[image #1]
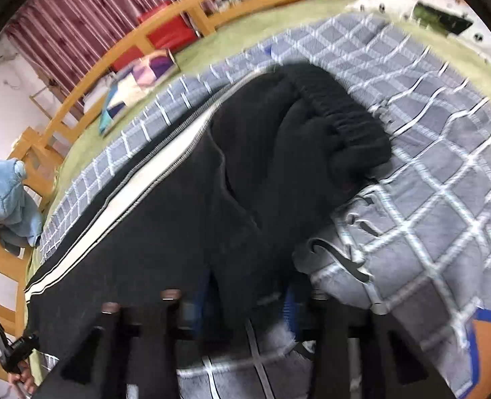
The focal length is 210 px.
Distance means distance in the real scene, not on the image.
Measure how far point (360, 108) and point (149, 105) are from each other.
48.2 centimeters
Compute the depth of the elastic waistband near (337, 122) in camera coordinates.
12.3 centimeters
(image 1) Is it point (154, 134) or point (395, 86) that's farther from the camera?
point (154, 134)
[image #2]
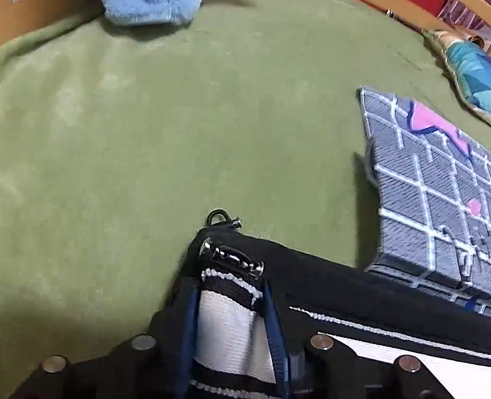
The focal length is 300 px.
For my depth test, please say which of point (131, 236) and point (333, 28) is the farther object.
point (333, 28)
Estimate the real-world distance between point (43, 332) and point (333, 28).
56.4 centimeters
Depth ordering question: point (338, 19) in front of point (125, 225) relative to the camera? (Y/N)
N
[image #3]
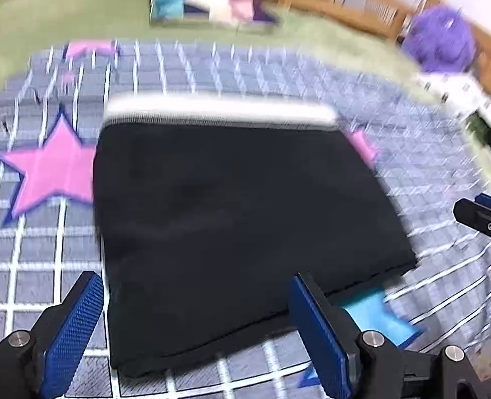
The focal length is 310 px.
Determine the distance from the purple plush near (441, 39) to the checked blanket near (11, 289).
161.0 centimeters
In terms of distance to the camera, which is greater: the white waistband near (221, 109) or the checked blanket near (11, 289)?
the white waistband
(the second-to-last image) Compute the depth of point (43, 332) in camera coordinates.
9.8 centimeters
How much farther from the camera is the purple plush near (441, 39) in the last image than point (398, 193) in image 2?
88.6 centimeters
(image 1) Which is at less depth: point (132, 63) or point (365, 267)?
point (365, 267)
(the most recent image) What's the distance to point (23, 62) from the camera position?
42.7 centimeters
